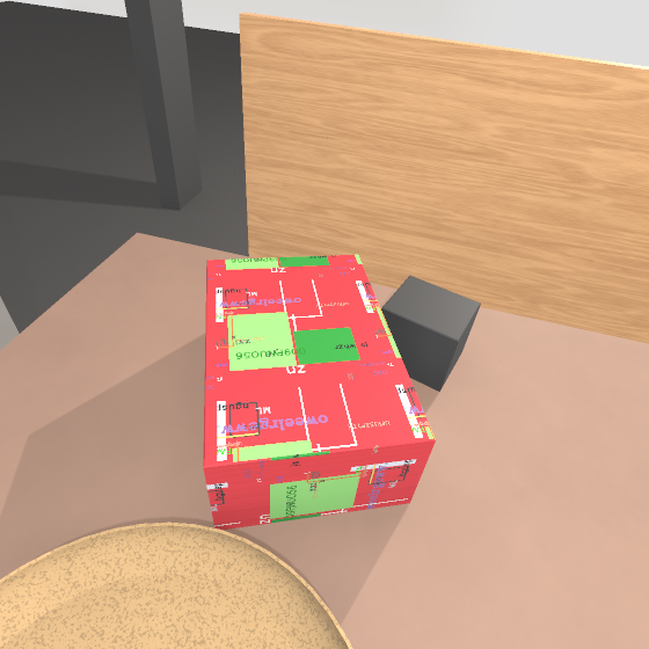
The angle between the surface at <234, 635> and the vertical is 90°.
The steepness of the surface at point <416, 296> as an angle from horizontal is 0°.
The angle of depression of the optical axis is 42°.
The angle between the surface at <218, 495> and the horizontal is 90°.
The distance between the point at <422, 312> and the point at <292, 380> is 13 centimeters.
